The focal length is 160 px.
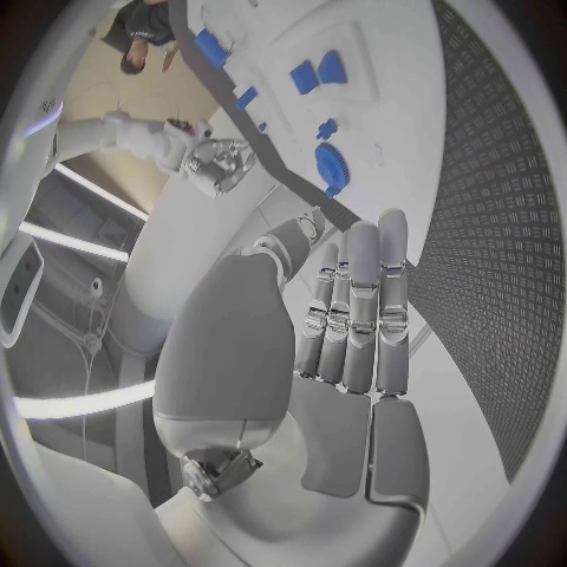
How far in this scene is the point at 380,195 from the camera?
0.516ft

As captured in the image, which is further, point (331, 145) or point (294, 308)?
point (294, 308)

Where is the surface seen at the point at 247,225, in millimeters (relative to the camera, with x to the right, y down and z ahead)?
(-443, -555, 1767)

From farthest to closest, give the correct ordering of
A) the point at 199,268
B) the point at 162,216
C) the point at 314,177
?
the point at 199,268 → the point at 162,216 → the point at 314,177

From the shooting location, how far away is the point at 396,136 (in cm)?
8.8

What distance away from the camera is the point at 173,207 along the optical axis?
98.6 centimetres

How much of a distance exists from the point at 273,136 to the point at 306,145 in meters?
0.116

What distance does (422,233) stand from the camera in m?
0.129

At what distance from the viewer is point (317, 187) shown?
0.324 metres

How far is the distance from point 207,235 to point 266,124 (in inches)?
48.47

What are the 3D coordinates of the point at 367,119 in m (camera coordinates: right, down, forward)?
(0.070, -0.113, 0.099)

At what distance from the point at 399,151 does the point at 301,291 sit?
107.9 centimetres

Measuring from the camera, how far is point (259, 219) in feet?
5.597

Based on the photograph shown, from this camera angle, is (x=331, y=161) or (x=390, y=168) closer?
(x=390, y=168)

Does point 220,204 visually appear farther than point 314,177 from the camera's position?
Yes

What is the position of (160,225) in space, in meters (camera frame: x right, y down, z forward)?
(-0.982, -0.376, 0.995)

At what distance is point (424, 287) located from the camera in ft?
0.625

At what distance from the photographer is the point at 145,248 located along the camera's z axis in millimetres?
1011

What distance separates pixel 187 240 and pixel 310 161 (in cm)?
131.0

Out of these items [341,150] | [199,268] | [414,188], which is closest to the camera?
[414,188]

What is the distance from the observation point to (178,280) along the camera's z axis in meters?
1.358

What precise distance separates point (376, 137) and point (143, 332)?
2144 millimetres
